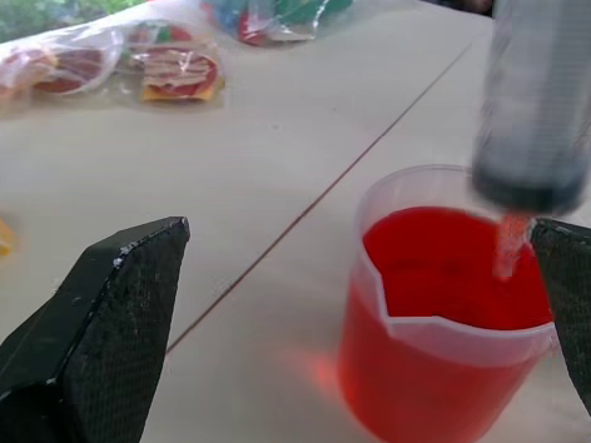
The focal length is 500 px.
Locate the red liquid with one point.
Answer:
(450, 264)

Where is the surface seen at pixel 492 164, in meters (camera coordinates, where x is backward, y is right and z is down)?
(-0.155, 0.063, -0.018)

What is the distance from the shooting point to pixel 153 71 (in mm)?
433

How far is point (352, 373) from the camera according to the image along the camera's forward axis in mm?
224

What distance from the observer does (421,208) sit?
224 millimetres

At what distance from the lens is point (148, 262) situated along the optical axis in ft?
0.270

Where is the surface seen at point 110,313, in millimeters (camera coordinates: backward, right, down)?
(-69, -25, 13)

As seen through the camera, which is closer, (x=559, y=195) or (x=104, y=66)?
(x=559, y=195)

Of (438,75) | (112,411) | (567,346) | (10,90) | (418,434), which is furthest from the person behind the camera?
(438,75)

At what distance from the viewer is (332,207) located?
13.83 inches

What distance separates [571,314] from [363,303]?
10.3 cm

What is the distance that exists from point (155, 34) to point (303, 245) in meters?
0.263

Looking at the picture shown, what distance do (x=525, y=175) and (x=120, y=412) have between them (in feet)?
0.430

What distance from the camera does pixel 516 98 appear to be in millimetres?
134

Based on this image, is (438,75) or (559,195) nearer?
(559,195)

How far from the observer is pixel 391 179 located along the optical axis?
0.694ft

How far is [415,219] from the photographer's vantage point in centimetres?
22.4

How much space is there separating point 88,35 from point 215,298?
0.295 m
